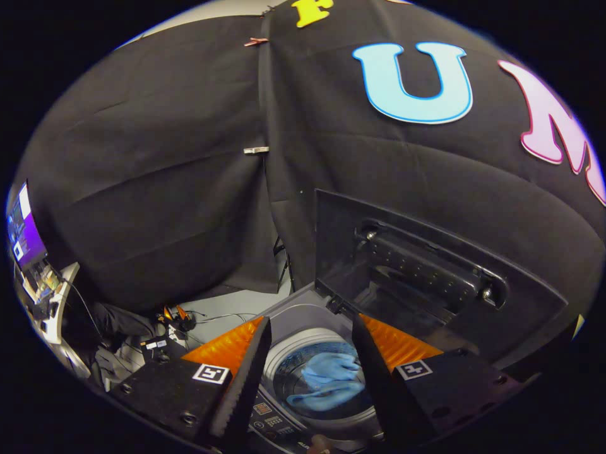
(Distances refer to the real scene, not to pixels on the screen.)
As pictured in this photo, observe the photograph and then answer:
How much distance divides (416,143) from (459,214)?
0.23 m

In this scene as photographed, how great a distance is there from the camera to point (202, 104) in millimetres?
629

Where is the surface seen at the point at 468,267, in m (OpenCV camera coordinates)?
(0.177, 0.048, 0.165)

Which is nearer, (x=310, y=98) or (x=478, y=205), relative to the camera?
(x=478, y=205)

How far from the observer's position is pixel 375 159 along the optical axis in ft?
1.75

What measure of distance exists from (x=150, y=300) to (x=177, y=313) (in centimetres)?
19.5

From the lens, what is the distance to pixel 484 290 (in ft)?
0.47

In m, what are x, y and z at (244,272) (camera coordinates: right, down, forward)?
(-0.341, 0.296, 1.139)

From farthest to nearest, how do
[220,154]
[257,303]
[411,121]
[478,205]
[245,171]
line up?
[257,303]
[245,171]
[220,154]
[411,121]
[478,205]

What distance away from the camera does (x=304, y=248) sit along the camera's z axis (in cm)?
100.0

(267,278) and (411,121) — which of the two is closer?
(411,121)

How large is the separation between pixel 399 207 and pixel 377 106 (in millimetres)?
333

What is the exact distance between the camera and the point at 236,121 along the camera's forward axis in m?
0.74

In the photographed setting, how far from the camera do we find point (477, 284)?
0.500 ft

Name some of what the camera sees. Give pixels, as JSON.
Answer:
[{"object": "top-loading washing machine", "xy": [306, 313]}, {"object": "light blue cloth", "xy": [328, 378]}, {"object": "lit monitor", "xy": [25, 231]}]

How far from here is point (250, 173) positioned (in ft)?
2.89

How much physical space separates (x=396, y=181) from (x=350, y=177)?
16.5cm

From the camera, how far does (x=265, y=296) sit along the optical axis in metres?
1.13
